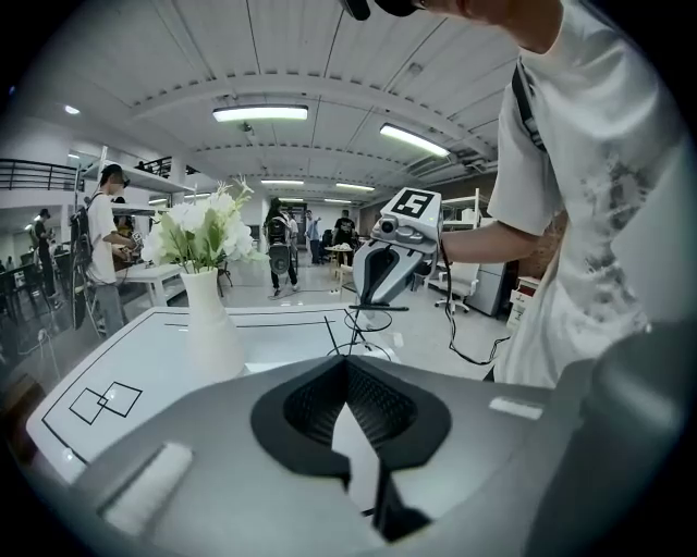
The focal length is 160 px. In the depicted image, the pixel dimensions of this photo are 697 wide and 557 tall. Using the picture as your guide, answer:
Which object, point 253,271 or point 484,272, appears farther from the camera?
point 253,271

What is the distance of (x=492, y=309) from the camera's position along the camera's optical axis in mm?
2147

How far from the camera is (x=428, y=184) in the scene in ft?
13.408

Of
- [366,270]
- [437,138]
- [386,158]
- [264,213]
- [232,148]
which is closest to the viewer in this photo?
[366,270]

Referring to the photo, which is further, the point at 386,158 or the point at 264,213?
the point at 264,213

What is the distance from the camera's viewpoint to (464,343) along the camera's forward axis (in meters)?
1.645

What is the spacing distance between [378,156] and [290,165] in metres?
2.351

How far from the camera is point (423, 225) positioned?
204mm

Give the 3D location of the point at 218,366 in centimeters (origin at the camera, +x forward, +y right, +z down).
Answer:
(22.7, -22.1, 16.2)

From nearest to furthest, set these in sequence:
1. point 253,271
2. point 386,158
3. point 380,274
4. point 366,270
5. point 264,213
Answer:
1. point 366,270
2. point 380,274
3. point 386,158
4. point 253,271
5. point 264,213

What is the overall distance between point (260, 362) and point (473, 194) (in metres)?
4.374

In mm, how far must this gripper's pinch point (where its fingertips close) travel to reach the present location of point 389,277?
112

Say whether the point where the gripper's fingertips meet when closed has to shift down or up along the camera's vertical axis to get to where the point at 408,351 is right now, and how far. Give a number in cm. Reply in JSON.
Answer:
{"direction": "down", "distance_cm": 77.2}

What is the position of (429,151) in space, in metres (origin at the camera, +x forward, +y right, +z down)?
(2.744, 1.822, -2.613)

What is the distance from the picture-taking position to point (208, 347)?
0.708 ft

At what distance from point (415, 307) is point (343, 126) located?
339.0 centimetres

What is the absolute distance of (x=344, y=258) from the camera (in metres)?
3.614

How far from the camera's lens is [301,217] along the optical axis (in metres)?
5.031

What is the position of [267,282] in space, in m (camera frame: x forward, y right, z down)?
(3.404, -1.664, 0.160)

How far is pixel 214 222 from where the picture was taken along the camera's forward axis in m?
0.179

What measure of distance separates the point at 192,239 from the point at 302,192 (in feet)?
17.881

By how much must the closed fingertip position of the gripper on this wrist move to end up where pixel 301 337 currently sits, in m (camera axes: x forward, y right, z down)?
(0.304, -0.120, 0.114)

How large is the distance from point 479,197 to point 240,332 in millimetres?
3581

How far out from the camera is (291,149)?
9.955 feet

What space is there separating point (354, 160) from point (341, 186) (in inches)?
52.24

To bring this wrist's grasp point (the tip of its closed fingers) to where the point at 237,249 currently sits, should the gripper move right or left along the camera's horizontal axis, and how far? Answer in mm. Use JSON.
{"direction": "left", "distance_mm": 156}

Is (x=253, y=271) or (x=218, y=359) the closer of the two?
(x=218, y=359)
